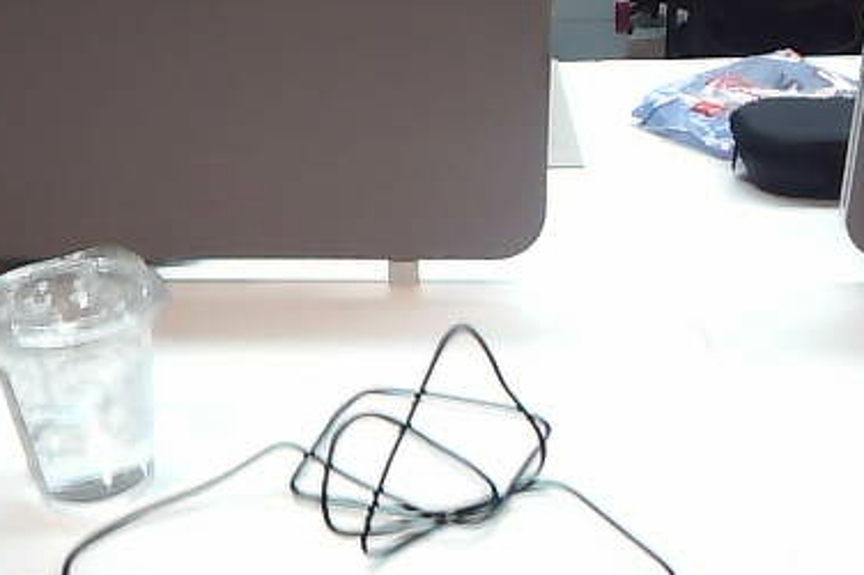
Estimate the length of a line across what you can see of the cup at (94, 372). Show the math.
Actual size ≈ 12.3 cm
Edges: (44, 260), (143, 480)
Apparent size = sqrt((143 - 44)^2 + (480 - 260)^2) = 241 px
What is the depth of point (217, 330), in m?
0.71
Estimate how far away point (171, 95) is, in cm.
70.5
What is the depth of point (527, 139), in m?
0.70
